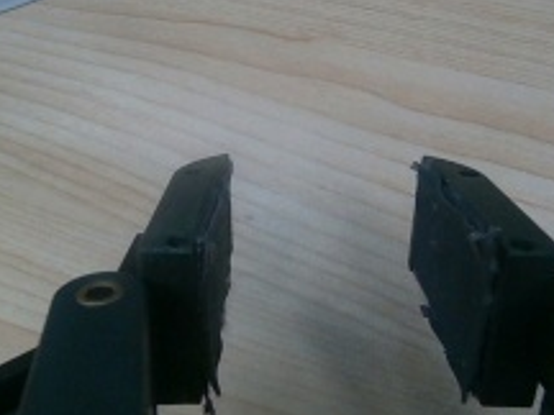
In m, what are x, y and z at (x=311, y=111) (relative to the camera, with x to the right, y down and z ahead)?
(0.010, -0.029, 0.168)

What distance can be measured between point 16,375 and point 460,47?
0.512ft

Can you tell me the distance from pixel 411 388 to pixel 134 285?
7.7 cm

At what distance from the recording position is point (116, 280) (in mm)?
73

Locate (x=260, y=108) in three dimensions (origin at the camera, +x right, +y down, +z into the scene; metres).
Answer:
(-0.005, -0.030, 0.170)

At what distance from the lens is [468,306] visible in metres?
0.081

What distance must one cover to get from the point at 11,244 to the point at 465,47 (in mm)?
148

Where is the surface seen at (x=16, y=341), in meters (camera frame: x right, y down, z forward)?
(-0.065, 0.034, 0.140)

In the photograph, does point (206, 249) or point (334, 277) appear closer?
point (206, 249)

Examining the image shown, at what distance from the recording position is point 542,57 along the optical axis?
168mm

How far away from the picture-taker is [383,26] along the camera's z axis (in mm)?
182

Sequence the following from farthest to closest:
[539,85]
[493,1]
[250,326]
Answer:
1. [493,1]
2. [539,85]
3. [250,326]

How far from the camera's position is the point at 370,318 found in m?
0.134

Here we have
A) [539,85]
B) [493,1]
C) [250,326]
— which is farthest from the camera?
[493,1]

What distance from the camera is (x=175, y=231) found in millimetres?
78

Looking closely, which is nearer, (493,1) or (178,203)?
(178,203)

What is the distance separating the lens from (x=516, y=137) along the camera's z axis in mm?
155

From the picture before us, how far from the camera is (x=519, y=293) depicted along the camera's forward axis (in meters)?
0.073

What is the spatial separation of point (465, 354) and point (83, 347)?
5.3 centimetres

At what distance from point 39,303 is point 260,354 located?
0.196ft

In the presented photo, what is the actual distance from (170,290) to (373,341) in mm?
70

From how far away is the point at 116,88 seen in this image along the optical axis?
7.16 inches

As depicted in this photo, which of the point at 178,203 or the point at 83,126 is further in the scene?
the point at 83,126
